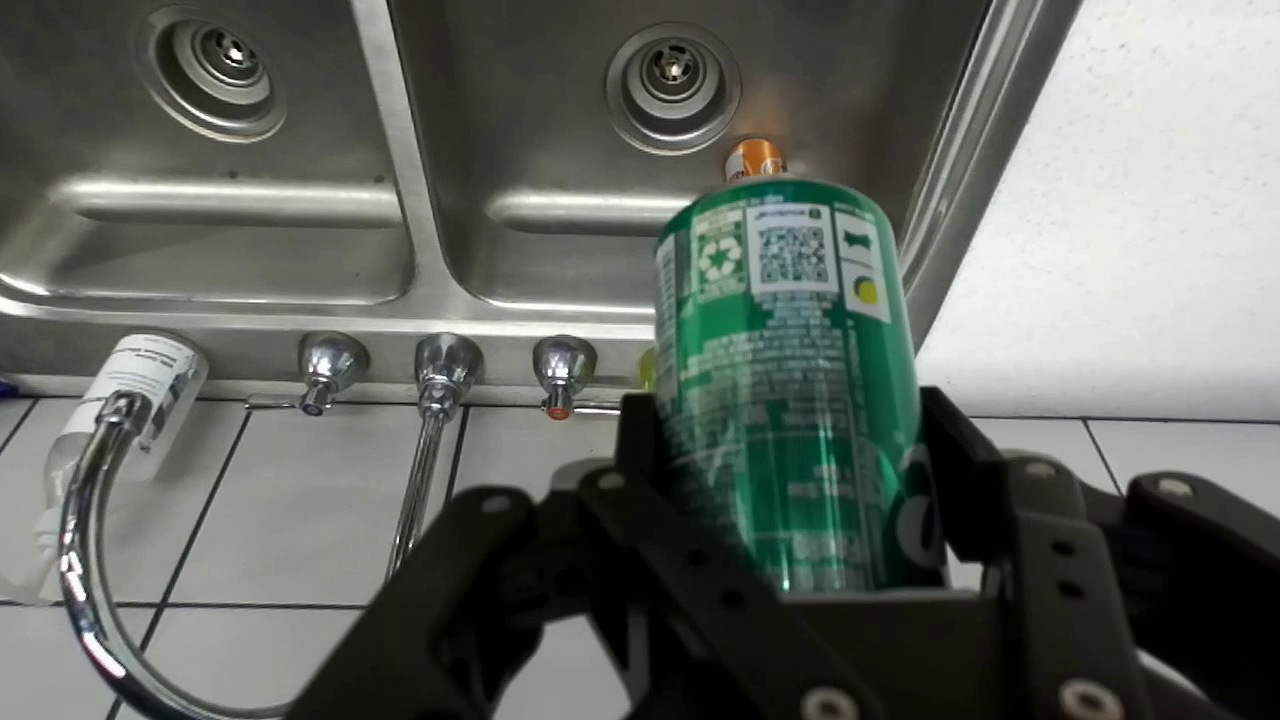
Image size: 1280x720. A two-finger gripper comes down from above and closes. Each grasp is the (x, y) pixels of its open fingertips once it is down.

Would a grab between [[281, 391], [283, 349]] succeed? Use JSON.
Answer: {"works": false, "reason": "misses"}

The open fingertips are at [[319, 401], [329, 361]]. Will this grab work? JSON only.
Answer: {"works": true}

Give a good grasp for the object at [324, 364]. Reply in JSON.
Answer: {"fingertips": [[289, 371], [359, 389]]}

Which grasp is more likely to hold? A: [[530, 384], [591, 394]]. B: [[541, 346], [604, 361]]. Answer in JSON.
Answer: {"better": "A", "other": "misses"}

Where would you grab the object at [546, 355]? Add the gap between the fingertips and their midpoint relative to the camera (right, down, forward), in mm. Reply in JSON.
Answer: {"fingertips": [[531, 384], [592, 385]], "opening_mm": 52, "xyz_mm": [-73, 29, 633]}

